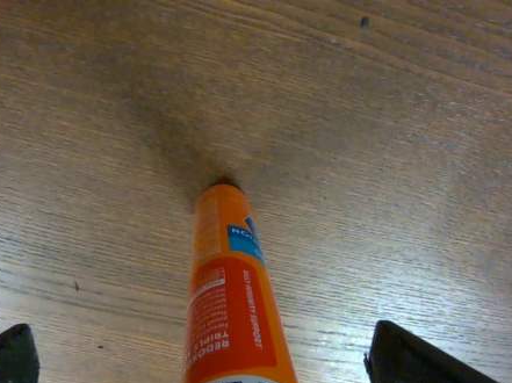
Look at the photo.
1. I need to line up with the orange tube. How far sideways?
Right 0.8 centimeters
